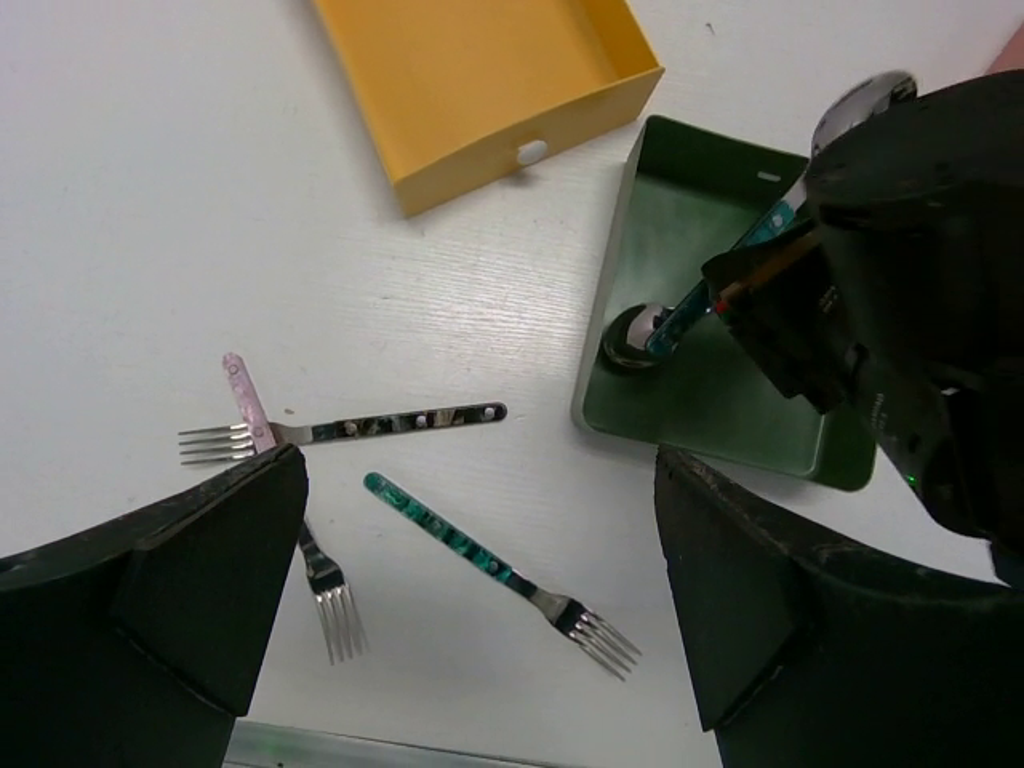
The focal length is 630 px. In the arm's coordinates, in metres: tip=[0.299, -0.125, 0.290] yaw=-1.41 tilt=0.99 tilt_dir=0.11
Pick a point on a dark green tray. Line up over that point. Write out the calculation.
Dark green tray: at (704, 408)
Going straight down, the gripper lands at: (463, 457)
Error right in the image ≈ 0.167 m
Error up in the image ≈ 0.034 m
Image right, in the arm's axes = (cos(yaw), sin(yaw)) = (cos(-1.41), sin(-1.41)) = (0.160, -0.987)
Image up, in the arm's axes = (-sin(yaw), cos(yaw)) = (0.987, 0.160)
Move = error right × image right + error up × image up = 0.167 × (0.160, -0.987) + 0.034 × (0.987, 0.160) = (0.060, -0.159) m
Goal = tip + move = (0.299, -0.125) + (0.060, -0.159) = (0.359, -0.284) m
Distance to move = √(0.060² + (-0.159)²) = 0.170 m
Already lined up (within 0.02 m)? 0.170 ≥ 0.02, so no
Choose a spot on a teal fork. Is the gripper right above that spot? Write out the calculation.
Teal fork: at (464, 544)
Going straight down, the gripper lands at: (463, 457)
Error right in the image ≈ 0.001 m
Error up in the image ≈ -0.057 m
Image right, in the arm's axes = (cos(yaw), sin(yaw)) = (cos(-1.41), sin(-1.41)) = (0.160, -0.987)
Image up, in the arm's axes = (-sin(yaw), cos(yaw)) = (0.987, 0.160)
Move = error right × image right + error up × image up = 0.001 × (0.160, -0.987) + (-0.057) × (0.987, 0.160) = (-0.056, -0.010) m
Goal = tip + move = (0.299, -0.125) + (-0.056, -0.010) = (0.243, -0.135) m
Distance to move = √((-0.056)² + (-0.010)²) = 0.057 m
Lined up (within 0.02 m)? 0.057 ≥ 0.02, so no
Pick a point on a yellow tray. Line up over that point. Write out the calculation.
Yellow tray: at (480, 80)
Going straight down, the gripper lands at: (463, 457)
Error right in the image ≈ 0.011 m
Error up in the image ≈ 0.267 m
Image right, in the arm's axes = (cos(yaw), sin(yaw)) = (cos(-1.41), sin(-1.41)) = (0.160, -0.987)
Image up, in the arm's axes = (-sin(yaw), cos(yaw)) = (0.987, 0.160)
Move = error right × image right + error up × image up = 0.011 × (0.160, -0.987) + 0.267 × (0.987, 0.160) = (0.265, 0.032) m
Goal = tip + move = (0.299, -0.125) + (0.265, 0.032) = (0.564, -0.093) m
Distance to move = √(0.265² + 0.032²) = 0.267 m
Already lined up (within 0.02 m)? 0.267 ≥ 0.02, so no
